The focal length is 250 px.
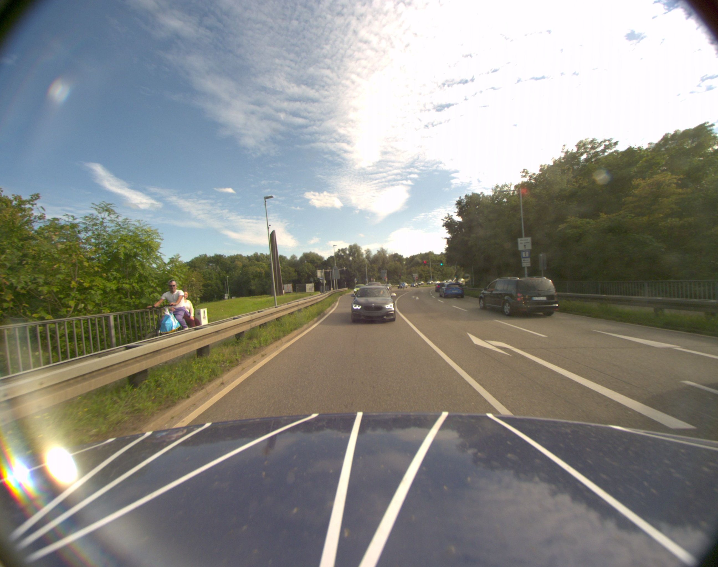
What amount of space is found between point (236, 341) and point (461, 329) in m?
6.94

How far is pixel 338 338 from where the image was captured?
7719 millimetres

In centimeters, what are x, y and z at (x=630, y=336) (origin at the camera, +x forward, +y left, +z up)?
(697, -746, -138)

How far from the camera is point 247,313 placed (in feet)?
68.4

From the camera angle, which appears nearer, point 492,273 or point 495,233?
point 495,233

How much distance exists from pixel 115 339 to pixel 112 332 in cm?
28

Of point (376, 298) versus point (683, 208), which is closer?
point (376, 298)

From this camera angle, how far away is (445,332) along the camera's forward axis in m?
8.09

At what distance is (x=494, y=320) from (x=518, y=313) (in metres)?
0.90

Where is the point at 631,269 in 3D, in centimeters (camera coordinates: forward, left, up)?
(1543, -1662, 103)

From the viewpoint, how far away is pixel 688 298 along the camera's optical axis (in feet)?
34.8

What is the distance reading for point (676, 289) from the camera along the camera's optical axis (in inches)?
388

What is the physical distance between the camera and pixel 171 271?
8877 mm

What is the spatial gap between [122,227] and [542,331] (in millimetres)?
12364

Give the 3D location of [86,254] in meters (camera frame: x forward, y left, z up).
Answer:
(5.52, 6.01, 0.70)

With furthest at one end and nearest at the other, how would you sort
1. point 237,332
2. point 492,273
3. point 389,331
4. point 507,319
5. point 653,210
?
point 492,273
point 653,210
point 507,319
point 389,331
point 237,332

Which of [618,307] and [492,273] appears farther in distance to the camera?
[492,273]

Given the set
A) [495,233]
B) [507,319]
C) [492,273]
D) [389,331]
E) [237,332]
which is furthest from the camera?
[492,273]

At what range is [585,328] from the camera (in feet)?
26.8

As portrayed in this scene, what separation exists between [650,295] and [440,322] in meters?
9.22

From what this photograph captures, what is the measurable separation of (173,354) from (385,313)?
7741mm

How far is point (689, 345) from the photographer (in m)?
5.84

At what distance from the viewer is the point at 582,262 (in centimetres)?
1967
